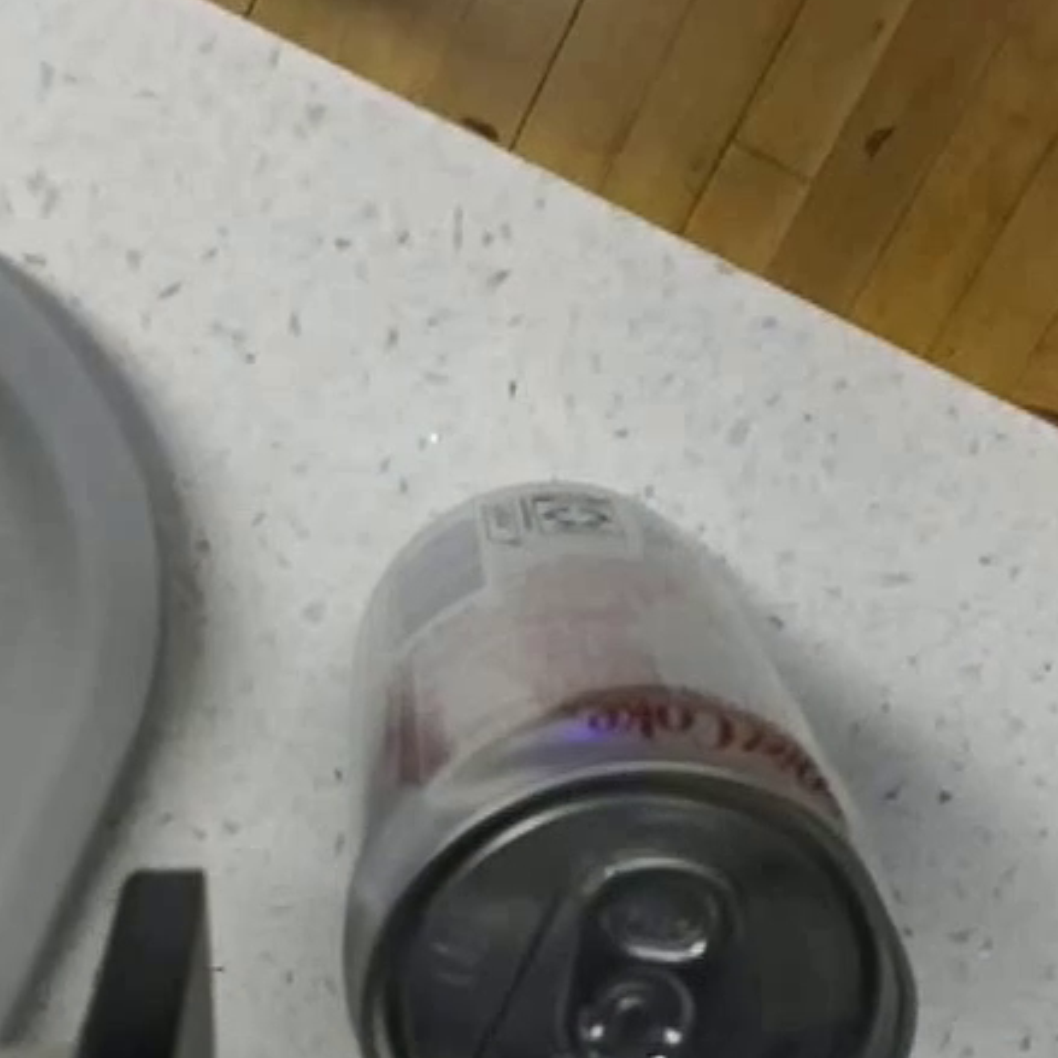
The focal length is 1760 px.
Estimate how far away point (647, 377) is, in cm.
25.3
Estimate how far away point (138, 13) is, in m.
0.236
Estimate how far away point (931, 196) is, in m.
1.076
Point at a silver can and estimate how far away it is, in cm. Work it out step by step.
Location: (632, 989)
Opposite edges: (346, 962), (826, 772)
Apparent size = √((826 − 346)² + (962 − 772)²) = 516 px
Physical size ≈ 5.0 cm
Distance = focal length × physical size / apparent size = 1760 × 5.0 / 516 = 17.1 cm
